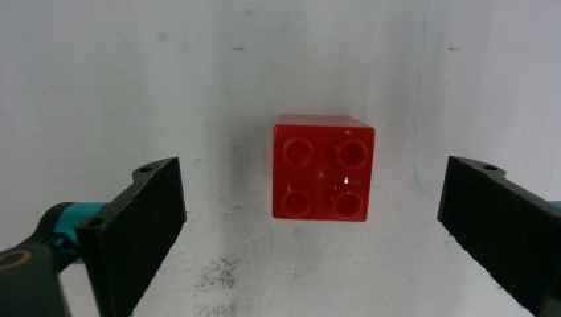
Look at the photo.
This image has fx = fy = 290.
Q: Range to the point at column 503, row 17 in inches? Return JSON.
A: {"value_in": 4.7}
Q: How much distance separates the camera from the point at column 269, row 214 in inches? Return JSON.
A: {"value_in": 5.4}
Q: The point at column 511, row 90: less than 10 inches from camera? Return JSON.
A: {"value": true}
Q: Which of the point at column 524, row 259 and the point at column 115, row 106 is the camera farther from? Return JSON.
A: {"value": "point at column 115, row 106"}
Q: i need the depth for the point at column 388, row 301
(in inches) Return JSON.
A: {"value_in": 5.8}
